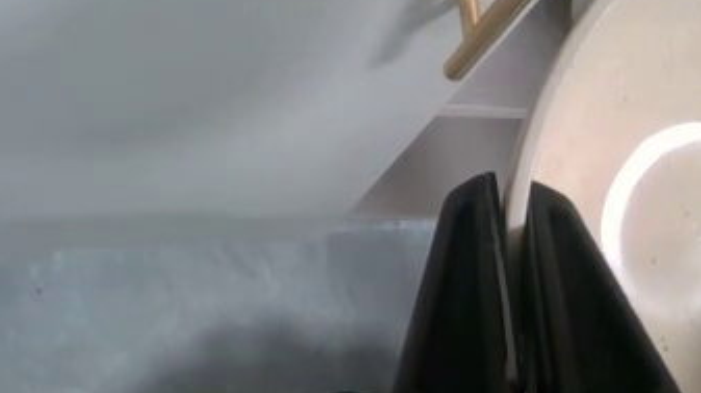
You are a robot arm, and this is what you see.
### What depth would a depth sensor at the camera report for point 96,11?
[A] 3.8 cm
[B] 14.4 cm
[C] 7.4 cm
[D] 28.2 cm
[D] 28.2 cm

### How much farther into the scene does point 250,275 lie than point 647,84?
[A] 68.3 cm
[B] 33.6 cm
[A] 68.3 cm

### How far from the camera would you say point 275,389 is?
[A] 80.4 cm
[B] 53.3 cm
[A] 80.4 cm

### How much greater is the camera distance to point 3,385 than to point 254,190?
[A] 6.6 cm
[B] 11.0 cm
[C] 30.6 cm
[D] 18.3 cm
[D] 18.3 cm

### How far is it from point 254,190 over to point 275,389?
[A] 48.5 cm
[B] 68.4 cm
[C] 24.4 cm
[D] 34.4 cm
[D] 34.4 cm

